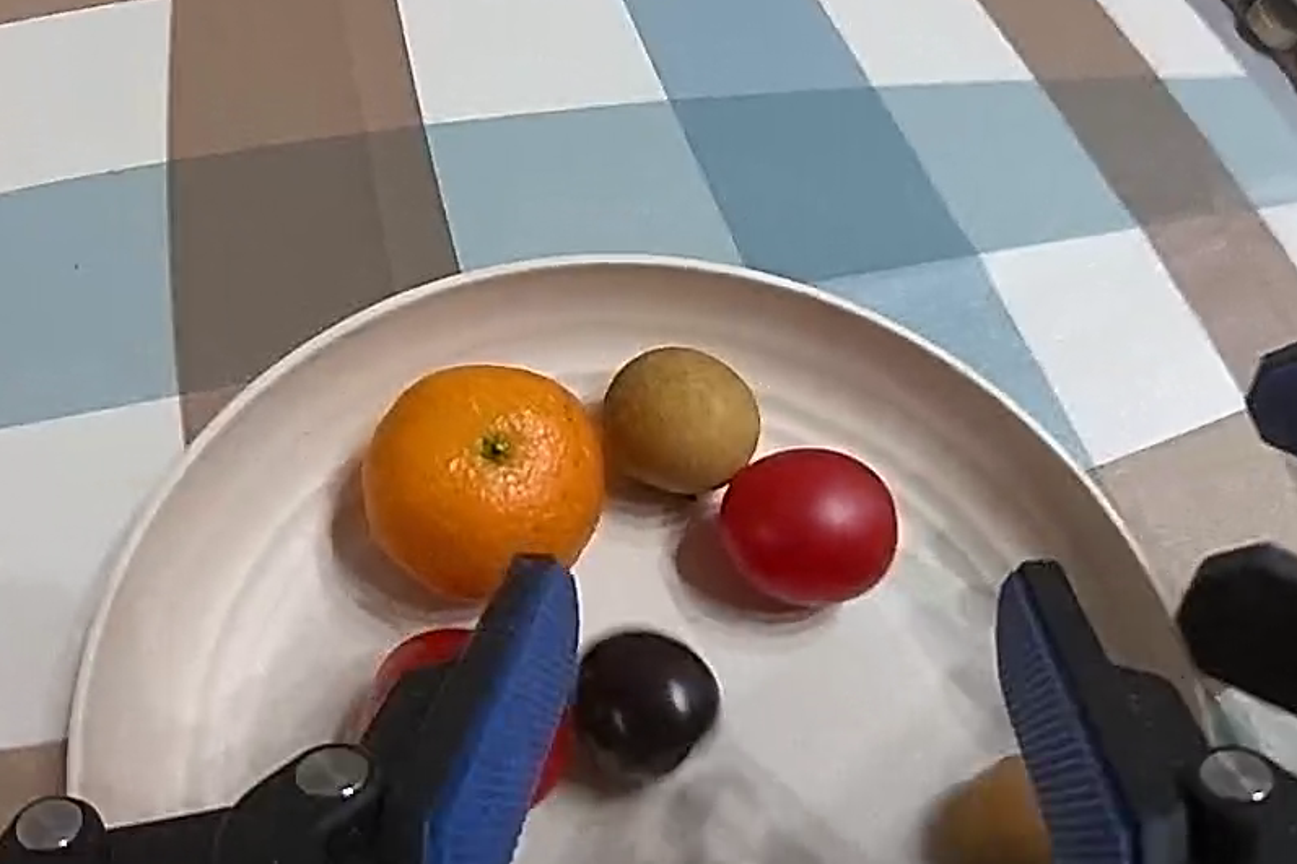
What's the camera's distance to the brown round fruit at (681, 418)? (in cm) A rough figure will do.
The z-distance from the camera to the brown round fruit at (681, 418) is 18 cm.
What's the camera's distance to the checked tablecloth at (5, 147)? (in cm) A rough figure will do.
The z-distance from the camera to the checked tablecloth at (5, 147) is 19 cm.
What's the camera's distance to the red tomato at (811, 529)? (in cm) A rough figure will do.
The z-distance from the camera to the red tomato at (811, 529) is 17 cm.
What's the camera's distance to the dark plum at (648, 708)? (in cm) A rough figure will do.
The z-distance from the camera to the dark plum at (648, 708) is 15 cm.
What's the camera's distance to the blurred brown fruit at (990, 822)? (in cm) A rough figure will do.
The z-distance from the camera to the blurred brown fruit at (990, 822) is 16 cm.
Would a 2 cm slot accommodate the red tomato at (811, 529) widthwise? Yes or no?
no
